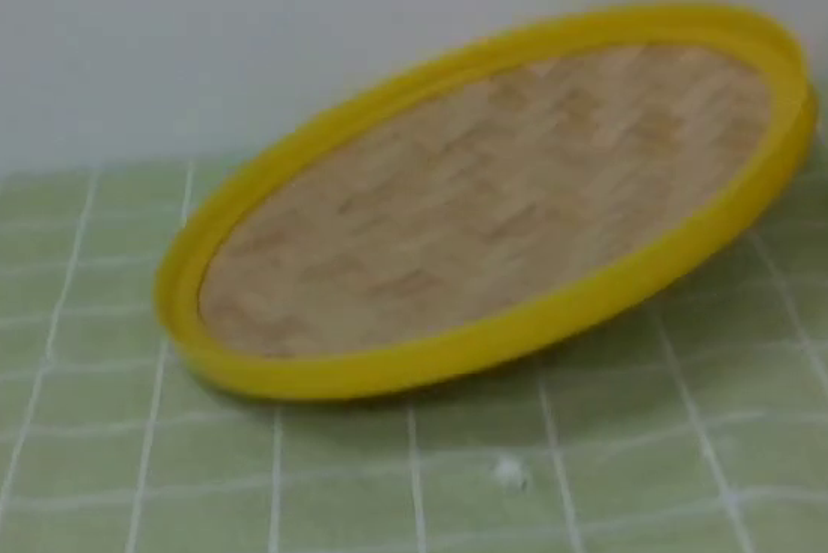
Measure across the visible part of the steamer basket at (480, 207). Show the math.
Actual size ~ 24.8 cm
Edge pixels: (173, 339), (803, 69)
Size in pixels = sqrt((803 - 173)**2 + (339 - 69)**2) = 685 px
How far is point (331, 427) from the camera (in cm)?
48.7
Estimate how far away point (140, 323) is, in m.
0.558
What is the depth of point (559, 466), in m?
0.452
